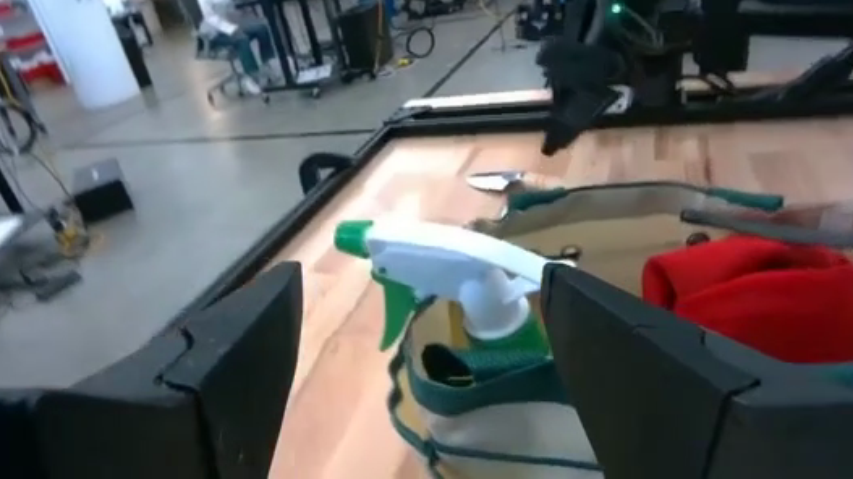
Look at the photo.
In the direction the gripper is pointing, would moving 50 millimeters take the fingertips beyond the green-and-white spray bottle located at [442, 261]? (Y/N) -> N.
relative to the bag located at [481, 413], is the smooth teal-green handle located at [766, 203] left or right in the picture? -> Right.
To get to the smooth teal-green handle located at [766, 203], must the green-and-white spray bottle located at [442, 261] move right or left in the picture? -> Right.
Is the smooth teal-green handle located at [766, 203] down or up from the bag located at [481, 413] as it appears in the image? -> Up.
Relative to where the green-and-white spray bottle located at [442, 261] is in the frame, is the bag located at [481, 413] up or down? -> Down.
